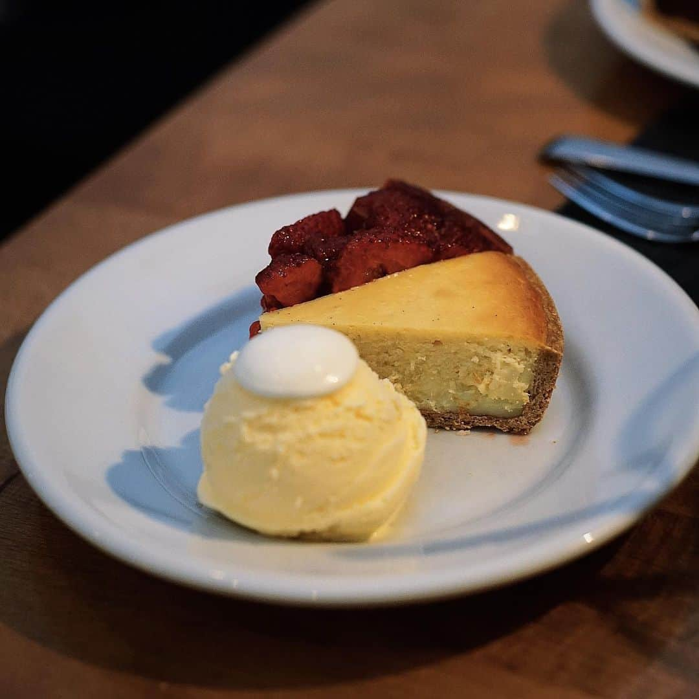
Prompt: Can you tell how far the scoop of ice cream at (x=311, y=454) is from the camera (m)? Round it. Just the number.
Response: 0.35

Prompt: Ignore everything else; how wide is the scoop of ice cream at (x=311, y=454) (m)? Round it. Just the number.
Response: 0.06

